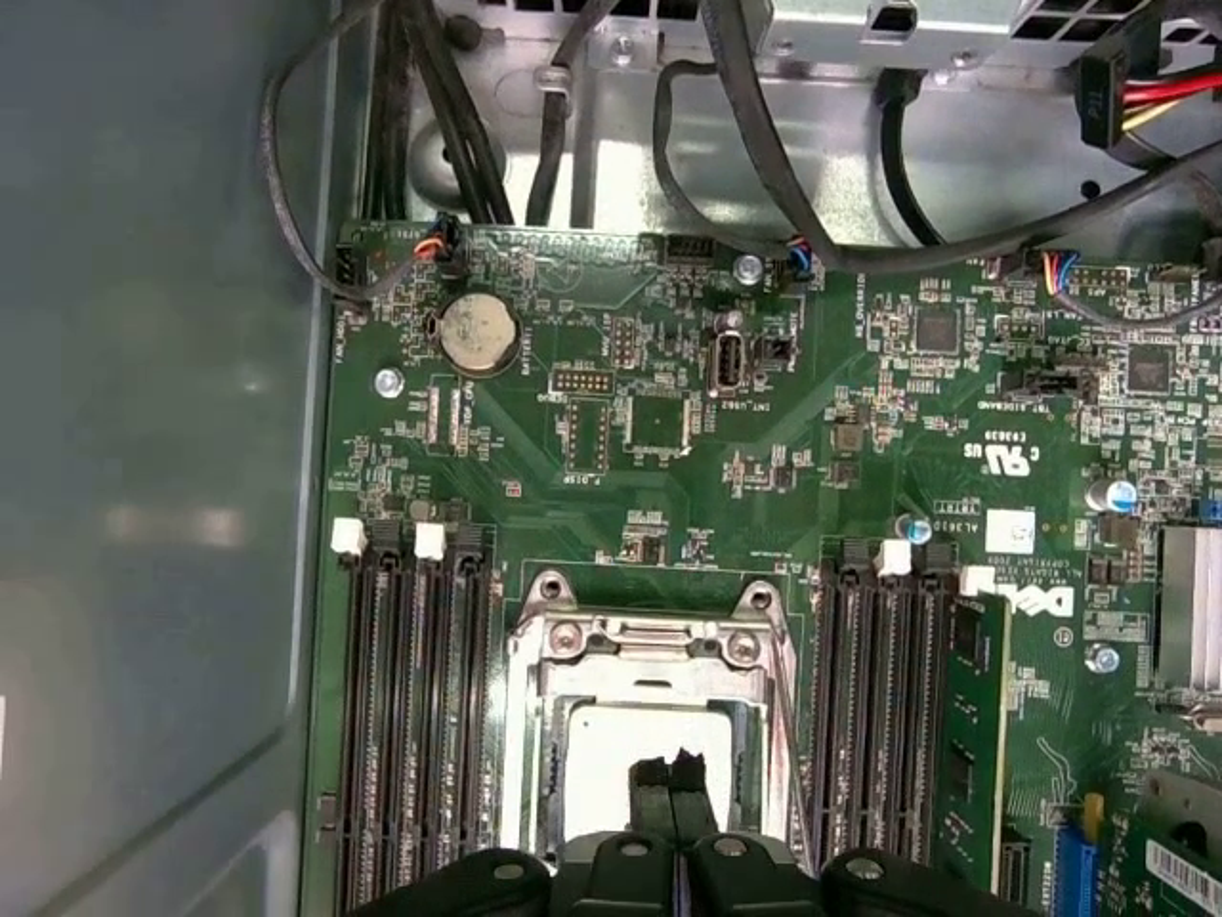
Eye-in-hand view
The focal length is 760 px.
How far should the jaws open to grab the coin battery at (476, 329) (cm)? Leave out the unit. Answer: 2
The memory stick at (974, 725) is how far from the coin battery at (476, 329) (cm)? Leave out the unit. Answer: 16
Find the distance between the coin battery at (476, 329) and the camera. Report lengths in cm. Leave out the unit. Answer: 20
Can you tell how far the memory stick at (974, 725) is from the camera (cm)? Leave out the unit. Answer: 18
